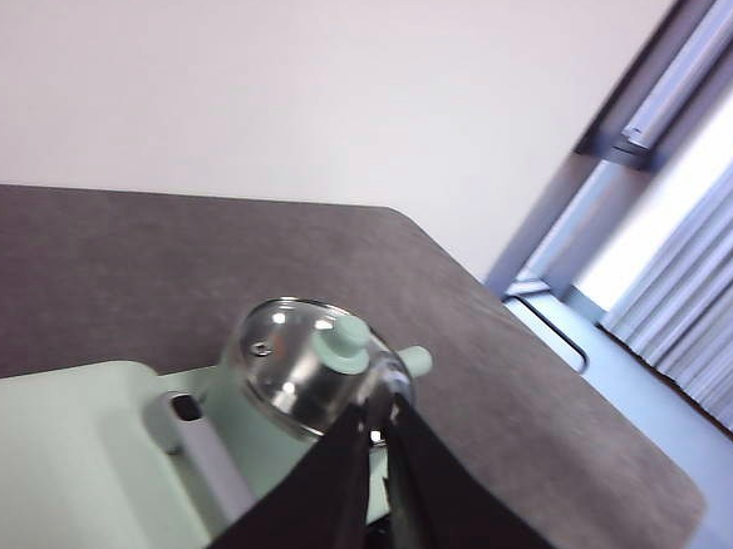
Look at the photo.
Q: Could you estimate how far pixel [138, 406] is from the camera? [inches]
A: 16.2 inches
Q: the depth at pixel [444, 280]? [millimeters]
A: 1040 millimeters
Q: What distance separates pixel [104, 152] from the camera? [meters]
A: 0.733 meters
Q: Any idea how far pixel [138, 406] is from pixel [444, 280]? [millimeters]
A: 704 millimeters
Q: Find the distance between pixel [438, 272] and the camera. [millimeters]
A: 1054 millimeters
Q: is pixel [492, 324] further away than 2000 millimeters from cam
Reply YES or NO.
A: NO
